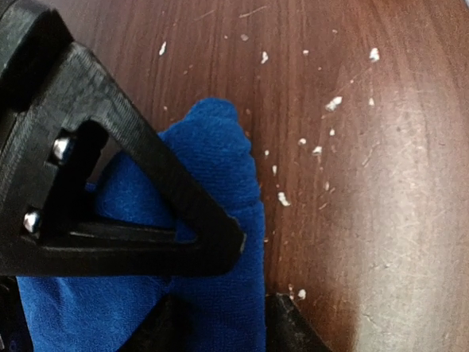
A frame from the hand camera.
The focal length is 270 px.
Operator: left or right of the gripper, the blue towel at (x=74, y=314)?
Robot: Left.
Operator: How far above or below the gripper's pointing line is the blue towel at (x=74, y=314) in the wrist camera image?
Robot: Down by 30 mm.
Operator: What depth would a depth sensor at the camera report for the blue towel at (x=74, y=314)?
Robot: 113 mm.
